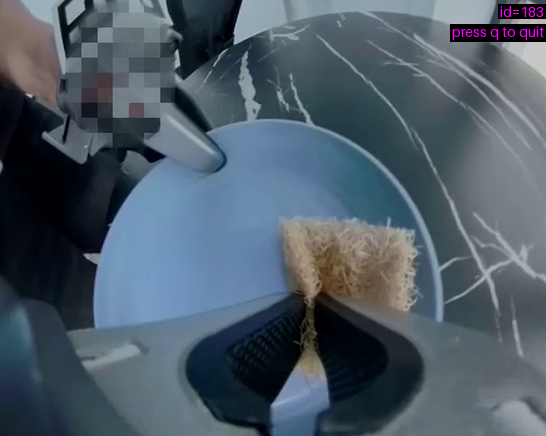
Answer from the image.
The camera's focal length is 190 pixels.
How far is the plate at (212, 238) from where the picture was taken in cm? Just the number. 16
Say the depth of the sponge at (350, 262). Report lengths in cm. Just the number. 10
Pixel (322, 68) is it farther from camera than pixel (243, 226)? Yes.
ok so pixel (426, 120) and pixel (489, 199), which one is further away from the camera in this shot pixel (426, 120)
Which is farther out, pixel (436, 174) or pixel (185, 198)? pixel (185, 198)
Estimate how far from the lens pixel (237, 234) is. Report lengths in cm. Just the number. 15
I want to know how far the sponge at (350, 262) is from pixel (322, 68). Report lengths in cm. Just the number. 25
